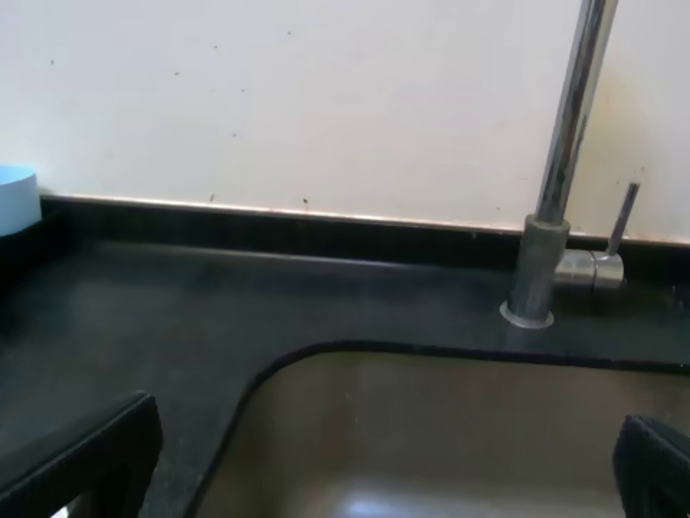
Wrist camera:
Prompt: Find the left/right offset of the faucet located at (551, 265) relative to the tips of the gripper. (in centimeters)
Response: 12.2 right

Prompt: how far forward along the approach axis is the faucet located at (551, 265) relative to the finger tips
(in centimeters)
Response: 28.0

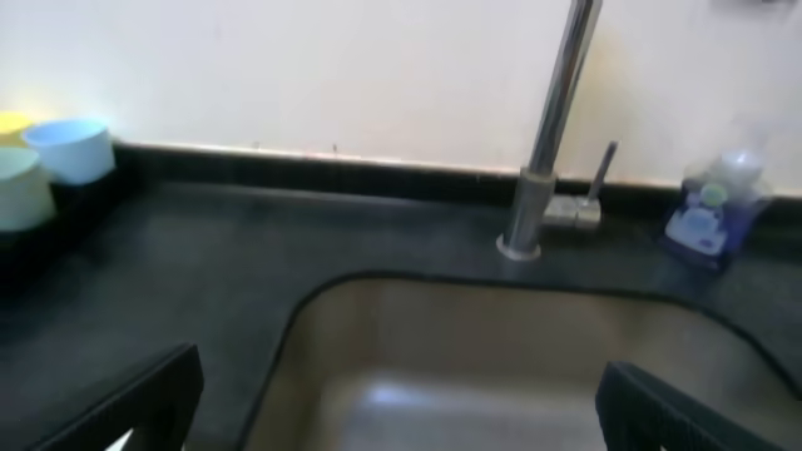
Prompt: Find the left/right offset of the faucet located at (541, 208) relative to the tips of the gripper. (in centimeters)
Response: 12.4 right

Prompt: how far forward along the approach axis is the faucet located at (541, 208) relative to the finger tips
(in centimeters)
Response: 30.3

